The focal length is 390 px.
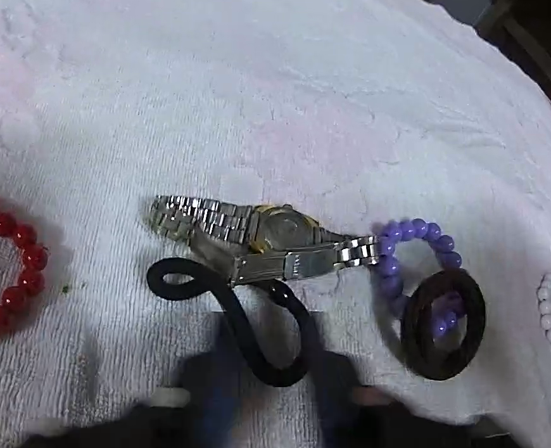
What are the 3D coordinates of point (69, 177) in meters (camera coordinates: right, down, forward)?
(-0.079, -0.018, 0.134)

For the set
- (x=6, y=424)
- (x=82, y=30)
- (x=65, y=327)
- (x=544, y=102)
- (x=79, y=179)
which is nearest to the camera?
(x=6, y=424)

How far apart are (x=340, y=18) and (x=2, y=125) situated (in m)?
0.27

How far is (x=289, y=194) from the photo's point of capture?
0.549 ft

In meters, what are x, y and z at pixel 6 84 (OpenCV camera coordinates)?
(-0.123, -0.064, 0.139)

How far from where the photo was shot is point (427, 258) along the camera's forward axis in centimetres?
17.9

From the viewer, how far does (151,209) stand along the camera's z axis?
5.55 inches

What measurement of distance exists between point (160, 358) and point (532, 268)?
22.7cm

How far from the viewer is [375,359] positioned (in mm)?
141

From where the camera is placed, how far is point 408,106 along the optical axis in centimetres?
24.4

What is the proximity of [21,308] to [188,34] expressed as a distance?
17.0 centimetres

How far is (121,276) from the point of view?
12.5cm

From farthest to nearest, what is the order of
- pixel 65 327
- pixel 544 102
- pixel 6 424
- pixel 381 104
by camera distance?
1. pixel 544 102
2. pixel 381 104
3. pixel 65 327
4. pixel 6 424

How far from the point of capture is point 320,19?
0.28 metres

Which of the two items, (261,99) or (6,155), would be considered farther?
(261,99)

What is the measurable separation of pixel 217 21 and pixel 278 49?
0.04m

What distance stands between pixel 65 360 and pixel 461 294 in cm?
15.3

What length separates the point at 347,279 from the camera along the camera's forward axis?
156 millimetres

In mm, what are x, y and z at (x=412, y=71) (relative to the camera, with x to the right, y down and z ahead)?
(114, -125, 291)

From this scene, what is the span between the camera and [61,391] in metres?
0.10

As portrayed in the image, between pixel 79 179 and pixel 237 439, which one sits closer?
pixel 237 439

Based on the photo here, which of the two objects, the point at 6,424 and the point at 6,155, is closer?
the point at 6,424

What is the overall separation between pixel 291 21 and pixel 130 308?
0.762 ft
